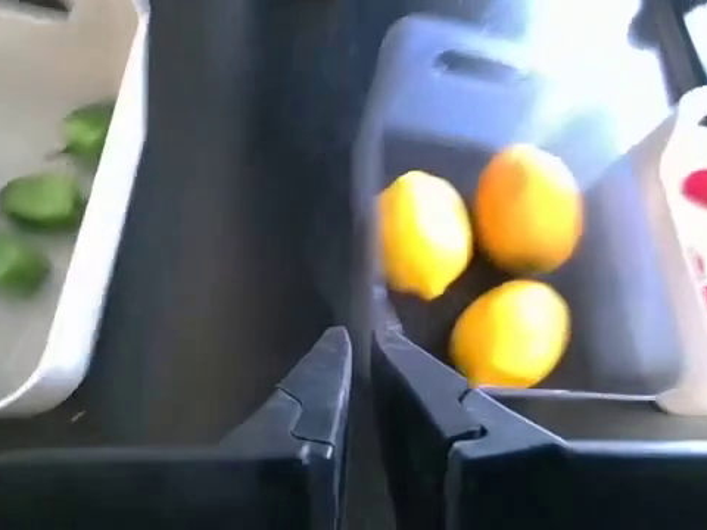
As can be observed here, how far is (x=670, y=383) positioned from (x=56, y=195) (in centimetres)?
35.3

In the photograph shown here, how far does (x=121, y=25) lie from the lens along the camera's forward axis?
0.221 m

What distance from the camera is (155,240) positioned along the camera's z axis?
0.254 metres

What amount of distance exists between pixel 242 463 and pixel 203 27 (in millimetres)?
349

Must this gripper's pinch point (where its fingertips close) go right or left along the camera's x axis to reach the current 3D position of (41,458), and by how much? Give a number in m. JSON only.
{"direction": "left", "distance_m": 0.026}

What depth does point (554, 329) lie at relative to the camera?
0.248 metres

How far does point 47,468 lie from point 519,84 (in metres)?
0.319

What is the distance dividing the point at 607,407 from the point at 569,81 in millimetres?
199

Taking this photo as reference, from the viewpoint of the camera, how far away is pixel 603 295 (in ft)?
1.069

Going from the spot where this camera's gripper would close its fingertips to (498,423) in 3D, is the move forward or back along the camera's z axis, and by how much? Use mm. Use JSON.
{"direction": "back", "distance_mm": 45}

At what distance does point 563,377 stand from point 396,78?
0.672 feet

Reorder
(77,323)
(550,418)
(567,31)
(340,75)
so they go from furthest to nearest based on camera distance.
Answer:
(567,31), (340,75), (550,418), (77,323)

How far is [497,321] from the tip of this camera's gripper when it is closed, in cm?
15.0

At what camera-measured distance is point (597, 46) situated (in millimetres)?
439

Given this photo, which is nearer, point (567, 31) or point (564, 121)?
point (564, 121)

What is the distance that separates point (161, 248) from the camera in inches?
10.00

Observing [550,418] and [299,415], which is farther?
[550,418]

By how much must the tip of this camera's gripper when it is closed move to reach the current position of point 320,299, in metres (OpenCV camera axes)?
(-0.022, 0.001, 0.161)

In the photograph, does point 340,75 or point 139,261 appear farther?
point 340,75

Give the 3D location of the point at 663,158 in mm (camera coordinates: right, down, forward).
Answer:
(192, -67, 309)

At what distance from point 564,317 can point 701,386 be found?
95 mm

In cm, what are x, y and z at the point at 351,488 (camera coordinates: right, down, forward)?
(-0.2, 11.1, 23.9)

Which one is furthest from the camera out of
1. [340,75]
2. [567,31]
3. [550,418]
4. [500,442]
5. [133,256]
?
[567,31]

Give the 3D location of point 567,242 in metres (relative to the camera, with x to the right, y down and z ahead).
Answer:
(0.119, -0.013, 0.276)

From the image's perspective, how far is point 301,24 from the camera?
347mm

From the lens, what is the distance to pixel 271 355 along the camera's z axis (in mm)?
251

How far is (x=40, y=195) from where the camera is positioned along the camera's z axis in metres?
0.219
